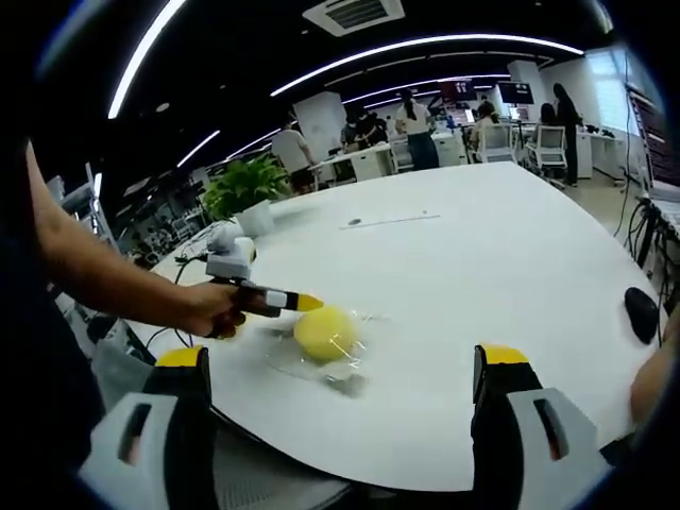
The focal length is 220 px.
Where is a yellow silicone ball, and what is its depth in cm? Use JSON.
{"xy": [326, 333], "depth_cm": 26.8}
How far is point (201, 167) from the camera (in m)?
5.137
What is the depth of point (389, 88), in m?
4.583
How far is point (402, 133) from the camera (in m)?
2.559
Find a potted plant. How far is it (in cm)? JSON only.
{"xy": [248, 190], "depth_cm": 78.9}
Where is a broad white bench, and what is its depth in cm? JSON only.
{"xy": [499, 255], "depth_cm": 32.8}
